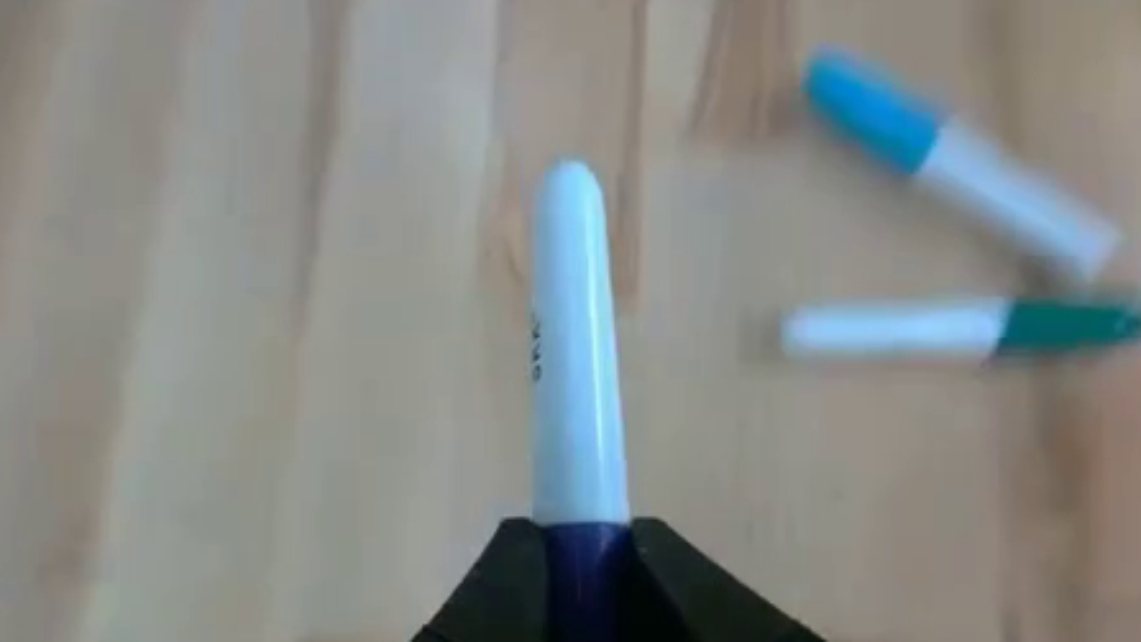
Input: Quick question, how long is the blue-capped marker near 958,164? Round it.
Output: Approximately 9 cm
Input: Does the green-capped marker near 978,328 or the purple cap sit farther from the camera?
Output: The green-capped marker
